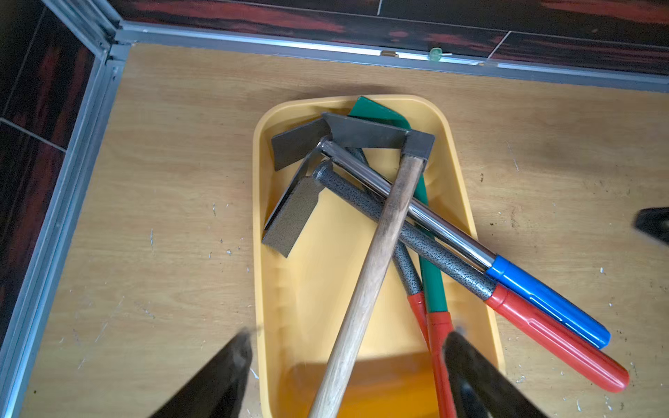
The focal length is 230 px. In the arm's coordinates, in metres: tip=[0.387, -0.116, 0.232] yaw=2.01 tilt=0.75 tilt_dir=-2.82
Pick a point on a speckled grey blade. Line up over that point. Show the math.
Speckled grey blade: at (282, 234)
Going straight down, the gripper lands at: (324, 300)
Gap right in the image ≈ -0.052 m
Gap up in the image ≈ 0.074 m
Image right, in the arm's axes = (cos(yaw), sin(yaw)) = (cos(2.01), sin(2.01)) = (-0.425, 0.905)
Image up, in the arm's axes = (-sin(yaw), cos(yaw)) = (-0.905, -0.425)
Move = gap right × image right + gap up × image up = -0.052 × (-0.425, 0.905) + 0.074 × (-0.905, -0.425) = (-0.045, -0.079) m
Goal = tip + move = (0.387, -0.116) + (-0.045, -0.079) = (0.342, -0.195) m
Length of the move = √((-0.045)² + (-0.079)²) = 0.091 m
Lined up before the move (within 0.02 m)? 0.091 ≥ 0.02, so no
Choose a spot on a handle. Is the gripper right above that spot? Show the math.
Handle: at (568, 347)
Going straight down, the gripper lands at: (324, 300)
Gap right in the image ≈ 0.219 m
Gap up in the image ≈ -0.033 m
Image right, in the arm's axes = (cos(yaw), sin(yaw)) = (cos(2.01), sin(2.01)) = (-0.425, 0.905)
Image up, in the arm's axes = (-sin(yaw), cos(yaw)) = (-0.905, -0.425)
Move = gap right × image right + gap up × image up = 0.219 × (-0.425, 0.905) + (-0.033) × (-0.905, -0.425) = (-0.063, 0.212) m
Goal = tip + move = (0.387, -0.116) + (-0.063, 0.212) = (0.324, 0.096) m
Length of the move = √((-0.063)² + 0.212²) = 0.221 m
Lined up (within 0.02 m)? 0.221 ≥ 0.02, so no
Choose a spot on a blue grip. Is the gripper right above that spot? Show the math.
Blue grip: at (505, 272)
Going straight down, the gripper lands at: (324, 300)
Gap right in the image ≈ 0.176 m
Gap up in the image ≈ 0.030 m
Image right, in the arm's axes = (cos(yaw), sin(yaw)) = (cos(2.01), sin(2.01)) = (-0.425, 0.905)
Image up, in the arm's axes = (-sin(yaw), cos(yaw)) = (-0.905, -0.425)
Move = gap right × image right + gap up × image up = 0.176 × (-0.425, 0.905) + 0.030 × (-0.905, -0.425) = (-0.102, 0.147) m
Goal = tip + move = (0.387, -0.116) + (-0.102, 0.147) = (0.285, 0.031) m
Length of the move = √((-0.102)² + 0.147²) = 0.179 m
Lined up (within 0.02 m)? 0.179 ≥ 0.02, so no
